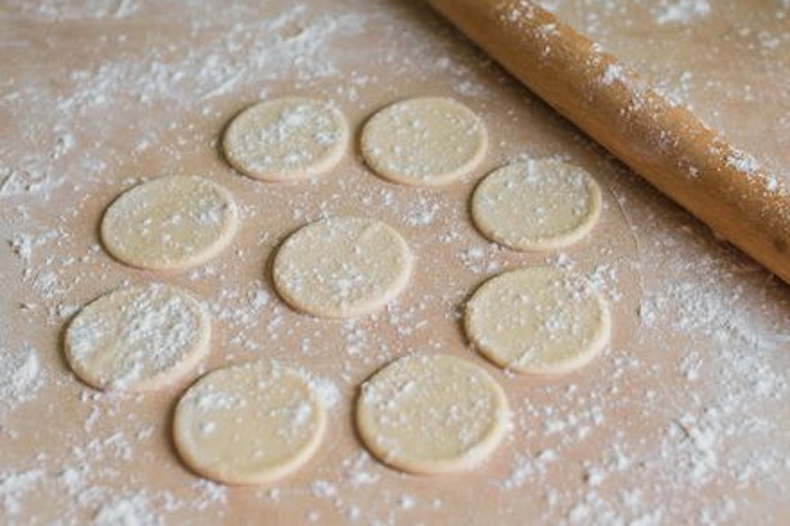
### Does the cut dough round @ 248,424 stretch wider than 1 inch? (Y/N)
Y.

### Give me the depth of the cut dough round @ 248,424. A rough figure will do.
27 inches.

